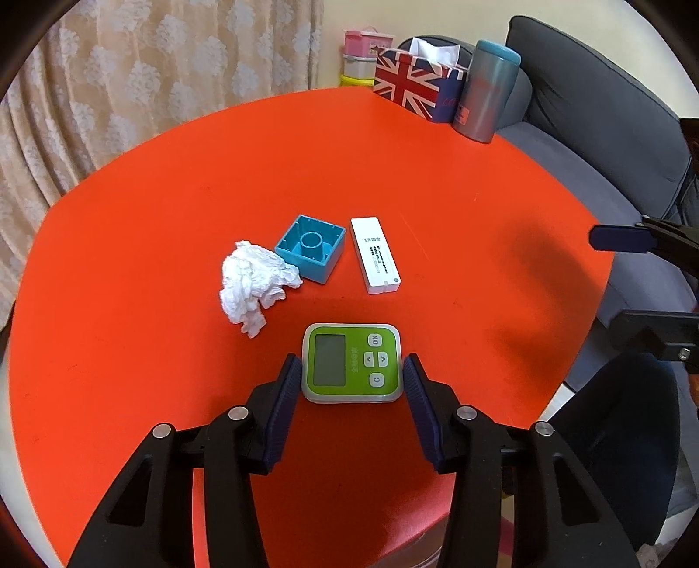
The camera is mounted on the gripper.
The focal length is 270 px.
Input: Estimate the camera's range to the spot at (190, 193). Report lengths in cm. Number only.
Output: 20.2
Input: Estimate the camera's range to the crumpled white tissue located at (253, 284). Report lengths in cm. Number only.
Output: 12.8
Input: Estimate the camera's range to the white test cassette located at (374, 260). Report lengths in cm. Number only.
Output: 16.4
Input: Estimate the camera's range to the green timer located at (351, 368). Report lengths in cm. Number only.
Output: 12.0
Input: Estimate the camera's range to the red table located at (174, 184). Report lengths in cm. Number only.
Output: 21.0
